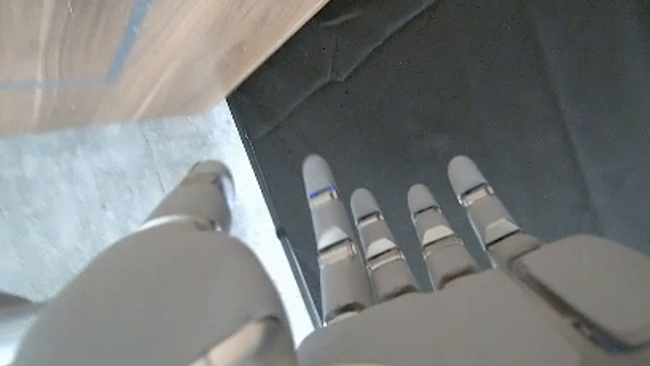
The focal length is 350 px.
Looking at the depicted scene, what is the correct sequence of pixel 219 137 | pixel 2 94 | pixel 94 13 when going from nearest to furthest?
pixel 94 13 < pixel 2 94 < pixel 219 137

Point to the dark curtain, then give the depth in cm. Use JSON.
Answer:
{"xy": [615, 72], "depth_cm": 31.5}

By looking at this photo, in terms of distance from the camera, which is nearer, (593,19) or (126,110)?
(593,19)

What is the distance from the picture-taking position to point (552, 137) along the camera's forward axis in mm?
365

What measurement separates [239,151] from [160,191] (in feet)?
0.73

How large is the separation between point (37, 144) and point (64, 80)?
0.788 feet

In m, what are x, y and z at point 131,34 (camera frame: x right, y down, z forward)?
(-0.246, -0.174, 0.491)

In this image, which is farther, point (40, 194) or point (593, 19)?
point (40, 194)

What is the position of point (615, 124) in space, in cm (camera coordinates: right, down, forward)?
(27.7, -5.1, 31.9)

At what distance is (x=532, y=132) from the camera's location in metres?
0.38

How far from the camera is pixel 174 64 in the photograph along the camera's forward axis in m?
0.62

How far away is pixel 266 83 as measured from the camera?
0.79 m

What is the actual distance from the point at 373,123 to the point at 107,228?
588 mm

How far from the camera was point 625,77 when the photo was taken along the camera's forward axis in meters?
0.31

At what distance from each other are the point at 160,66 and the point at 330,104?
0.28m

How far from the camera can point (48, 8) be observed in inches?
15.90

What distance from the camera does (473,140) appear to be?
438mm

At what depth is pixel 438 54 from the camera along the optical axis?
458 mm
